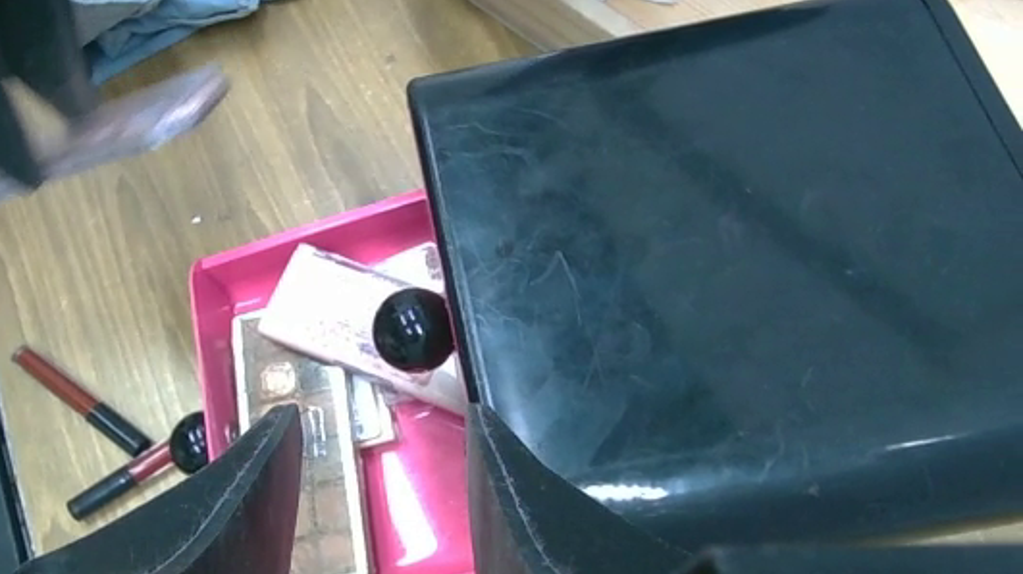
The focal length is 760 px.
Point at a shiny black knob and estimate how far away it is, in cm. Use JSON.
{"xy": [413, 334], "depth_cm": 26.1}
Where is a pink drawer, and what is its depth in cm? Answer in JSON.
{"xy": [413, 474], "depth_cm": 33.1}
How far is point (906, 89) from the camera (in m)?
0.253
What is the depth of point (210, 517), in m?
0.091
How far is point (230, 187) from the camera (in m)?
0.482
